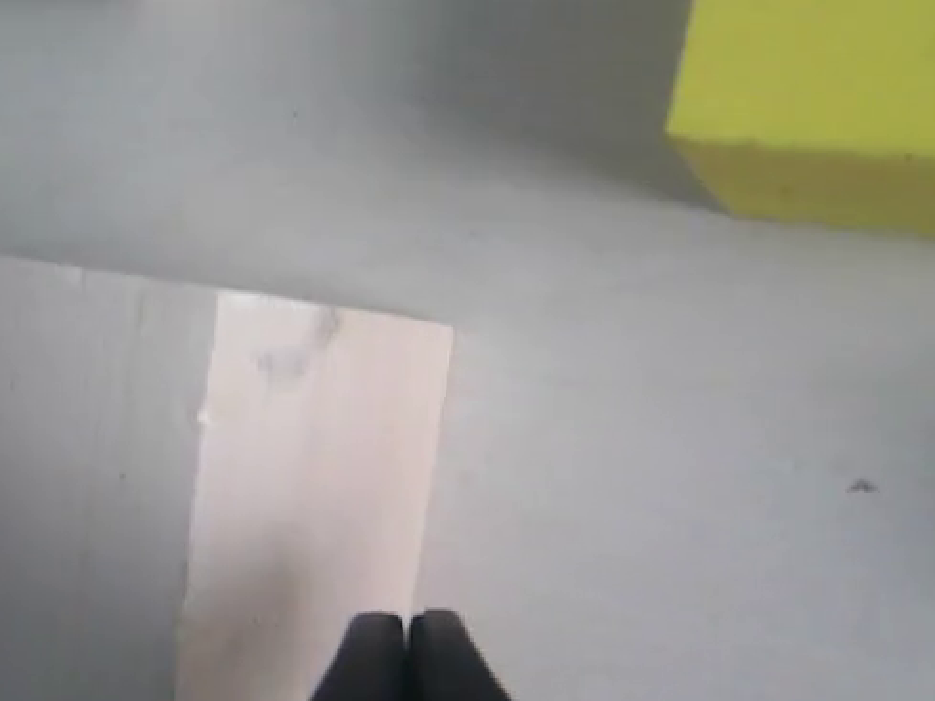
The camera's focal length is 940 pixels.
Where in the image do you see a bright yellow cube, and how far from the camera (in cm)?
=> (857,115), 10.7 centimeters
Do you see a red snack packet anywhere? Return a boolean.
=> False
